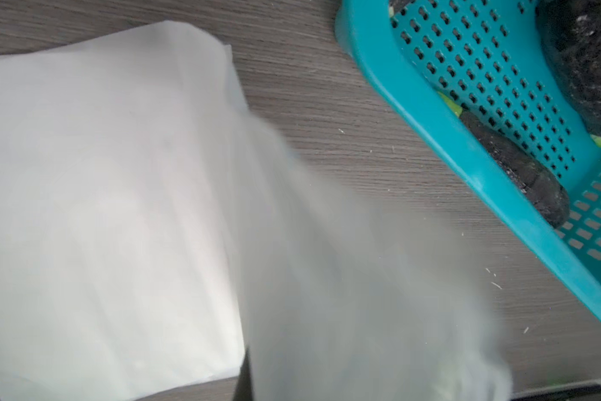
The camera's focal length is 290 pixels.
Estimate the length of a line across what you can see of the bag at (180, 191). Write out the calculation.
Real size ~ 25.7 cm
Edges: (180, 22), (180, 387)
Size in pixels = 387 - 22 = 365 px
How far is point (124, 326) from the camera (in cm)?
20.8
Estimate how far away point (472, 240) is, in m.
0.271
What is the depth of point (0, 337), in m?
0.190
